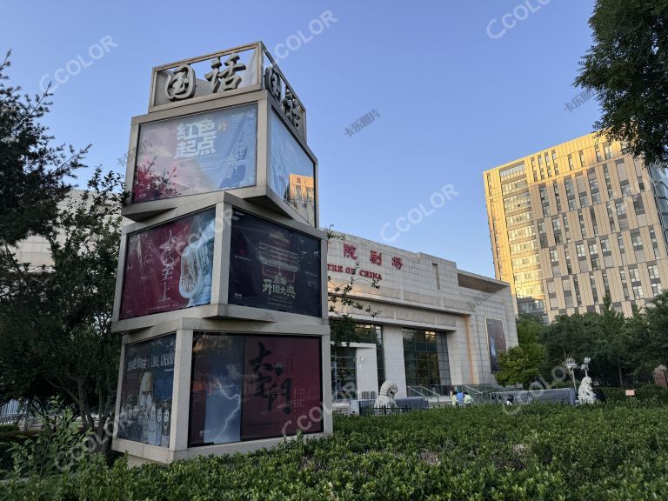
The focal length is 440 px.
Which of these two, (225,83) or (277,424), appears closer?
(277,424)

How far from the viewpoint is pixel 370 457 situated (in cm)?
594

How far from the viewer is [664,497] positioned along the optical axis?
12.4 feet

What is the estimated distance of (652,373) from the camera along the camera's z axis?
55312 mm

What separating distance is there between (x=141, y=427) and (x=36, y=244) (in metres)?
31.8

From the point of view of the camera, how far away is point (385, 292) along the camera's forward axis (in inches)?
1524

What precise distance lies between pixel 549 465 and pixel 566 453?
3.41 ft

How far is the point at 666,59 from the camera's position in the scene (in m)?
11.1

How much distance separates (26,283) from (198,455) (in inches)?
271

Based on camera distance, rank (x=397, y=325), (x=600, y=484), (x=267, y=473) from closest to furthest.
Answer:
(x=600, y=484), (x=267, y=473), (x=397, y=325)

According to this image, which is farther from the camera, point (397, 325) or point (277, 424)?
point (397, 325)

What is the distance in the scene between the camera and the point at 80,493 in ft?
14.4

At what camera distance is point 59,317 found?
35.7ft

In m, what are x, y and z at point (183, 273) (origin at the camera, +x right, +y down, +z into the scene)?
(-3.09, 0.47, 9.12)

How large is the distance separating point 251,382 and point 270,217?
138 inches

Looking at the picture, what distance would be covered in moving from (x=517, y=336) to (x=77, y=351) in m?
54.1

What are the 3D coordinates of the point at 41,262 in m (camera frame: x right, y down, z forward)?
(-21.85, 0.88, 33.09)

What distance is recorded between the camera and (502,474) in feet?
15.4

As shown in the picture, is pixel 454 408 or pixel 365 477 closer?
pixel 365 477

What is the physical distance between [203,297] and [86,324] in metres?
5.65

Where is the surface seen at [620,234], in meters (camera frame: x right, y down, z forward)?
(50.38, -2.83, 77.94)

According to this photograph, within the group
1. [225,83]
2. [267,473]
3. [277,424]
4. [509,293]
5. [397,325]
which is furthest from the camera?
[509,293]

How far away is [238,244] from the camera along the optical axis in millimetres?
8969
